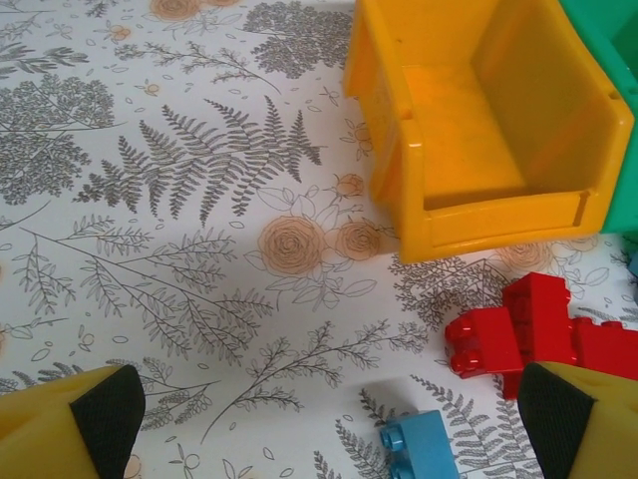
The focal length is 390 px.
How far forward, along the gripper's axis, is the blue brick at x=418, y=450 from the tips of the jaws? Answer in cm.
4.1 cm
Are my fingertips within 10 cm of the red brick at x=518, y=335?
No
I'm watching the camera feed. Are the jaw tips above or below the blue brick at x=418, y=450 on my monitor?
Above
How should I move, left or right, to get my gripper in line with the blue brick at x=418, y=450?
Right
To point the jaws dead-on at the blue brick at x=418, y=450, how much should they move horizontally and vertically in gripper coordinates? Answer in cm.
3.9 cm right, 8.2 cm down
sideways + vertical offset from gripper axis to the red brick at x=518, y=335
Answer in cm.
10.2 cm right, 6.3 cm down
